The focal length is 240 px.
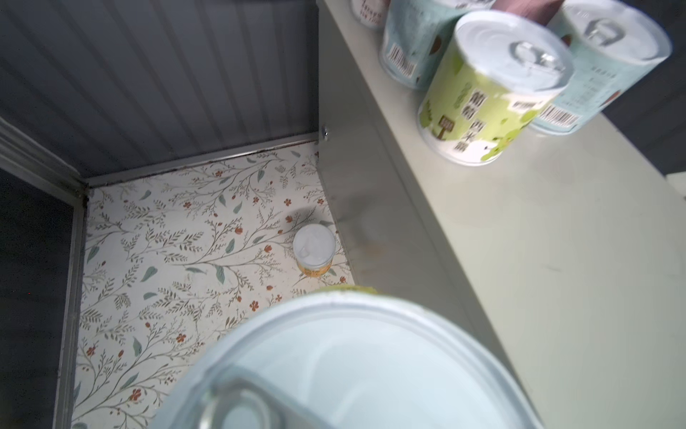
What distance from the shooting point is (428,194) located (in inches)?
6.81

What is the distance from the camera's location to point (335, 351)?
9.2 cm

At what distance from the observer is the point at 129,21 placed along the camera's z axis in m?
0.355

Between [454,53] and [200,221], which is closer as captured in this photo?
[454,53]

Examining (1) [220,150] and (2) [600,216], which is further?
(1) [220,150]

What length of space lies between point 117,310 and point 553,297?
0.616m

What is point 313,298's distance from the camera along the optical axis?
9.6 cm

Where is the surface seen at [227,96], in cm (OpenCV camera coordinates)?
(-24.3, -23.1, 50.3)

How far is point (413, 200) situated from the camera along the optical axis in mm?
189

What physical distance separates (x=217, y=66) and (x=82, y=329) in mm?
493

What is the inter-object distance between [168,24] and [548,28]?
0.489 m

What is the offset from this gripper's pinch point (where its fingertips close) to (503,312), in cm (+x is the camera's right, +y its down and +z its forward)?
(9.8, 0.5, 5.1)

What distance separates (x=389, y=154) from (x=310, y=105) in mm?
455

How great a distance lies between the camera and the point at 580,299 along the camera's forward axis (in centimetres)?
15.4

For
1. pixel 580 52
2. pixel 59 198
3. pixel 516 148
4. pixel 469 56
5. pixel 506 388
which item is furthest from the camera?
pixel 59 198

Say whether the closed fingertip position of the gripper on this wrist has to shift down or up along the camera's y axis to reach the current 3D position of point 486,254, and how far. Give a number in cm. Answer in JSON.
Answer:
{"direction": "up", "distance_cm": 2.7}

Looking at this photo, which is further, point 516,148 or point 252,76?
point 252,76

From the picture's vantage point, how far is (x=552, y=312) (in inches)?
5.87

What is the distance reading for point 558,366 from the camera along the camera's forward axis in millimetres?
137

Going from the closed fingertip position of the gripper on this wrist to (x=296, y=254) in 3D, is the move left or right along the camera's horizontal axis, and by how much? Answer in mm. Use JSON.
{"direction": "left", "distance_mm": 81}

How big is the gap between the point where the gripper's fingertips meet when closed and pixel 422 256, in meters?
0.126

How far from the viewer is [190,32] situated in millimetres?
390

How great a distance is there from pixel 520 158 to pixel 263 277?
443 millimetres

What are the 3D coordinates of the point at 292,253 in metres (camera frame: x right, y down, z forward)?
(-0.105, 0.076, 0.504)

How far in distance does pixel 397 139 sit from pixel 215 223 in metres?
0.458

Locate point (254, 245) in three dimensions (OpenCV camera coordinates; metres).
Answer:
(-0.185, 0.061, 0.502)

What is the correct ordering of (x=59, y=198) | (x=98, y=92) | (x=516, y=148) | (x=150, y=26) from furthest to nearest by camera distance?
(x=59, y=198) → (x=98, y=92) → (x=150, y=26) → (x=516, y=148)
